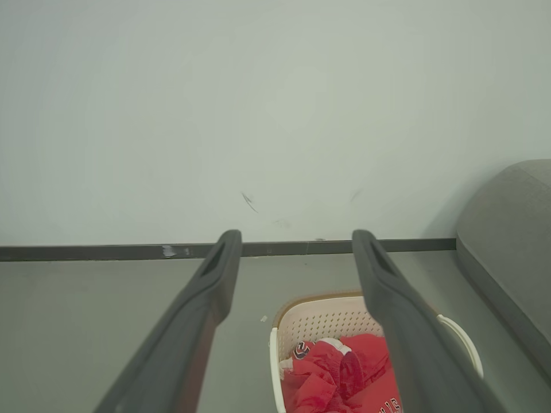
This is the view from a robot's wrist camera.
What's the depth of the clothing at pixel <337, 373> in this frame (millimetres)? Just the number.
433
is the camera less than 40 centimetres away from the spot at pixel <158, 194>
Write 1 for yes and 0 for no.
0
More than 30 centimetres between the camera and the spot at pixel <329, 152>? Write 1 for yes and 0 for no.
1
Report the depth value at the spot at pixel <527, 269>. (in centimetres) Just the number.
48.5
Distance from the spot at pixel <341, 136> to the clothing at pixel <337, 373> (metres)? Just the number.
0.426
